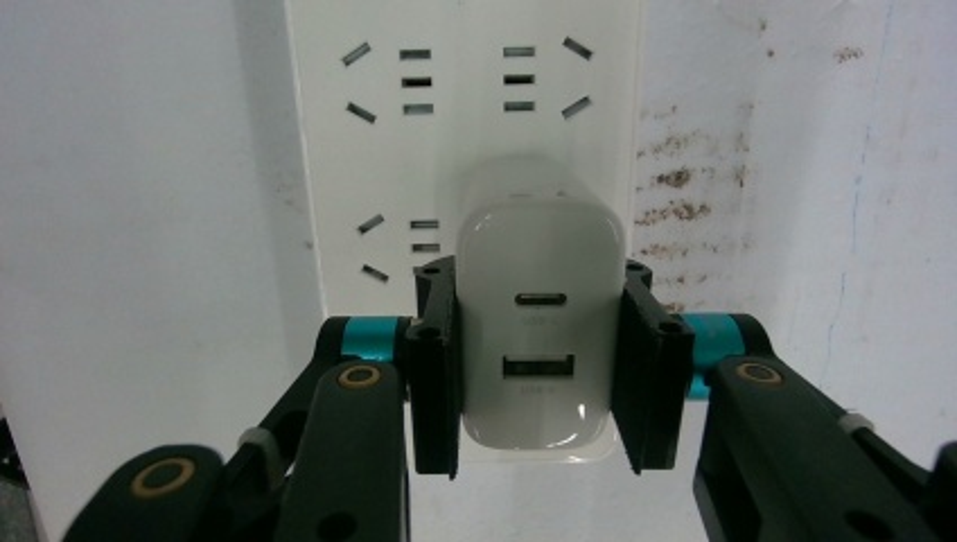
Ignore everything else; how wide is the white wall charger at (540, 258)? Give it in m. About 0.029 meters
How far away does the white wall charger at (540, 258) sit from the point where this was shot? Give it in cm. About 8.8 centimeters
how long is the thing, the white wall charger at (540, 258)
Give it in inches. About 2.8 inches
